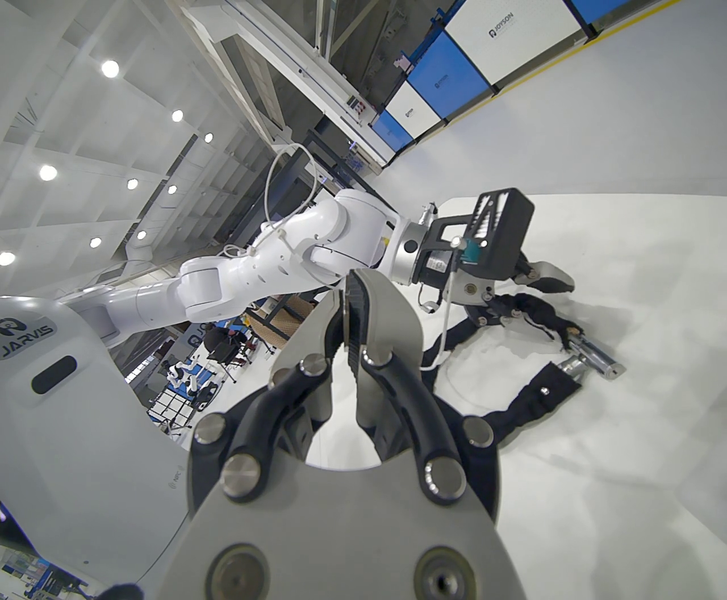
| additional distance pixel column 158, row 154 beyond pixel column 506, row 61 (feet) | 5.6 |
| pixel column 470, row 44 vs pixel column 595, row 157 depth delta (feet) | 6.0 |
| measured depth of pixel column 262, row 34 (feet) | 12.8 |
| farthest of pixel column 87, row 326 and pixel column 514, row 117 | pixel column 514, row 117 |
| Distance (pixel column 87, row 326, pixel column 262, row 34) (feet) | 17.6 |
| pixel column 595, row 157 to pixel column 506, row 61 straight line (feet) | 9.0 |
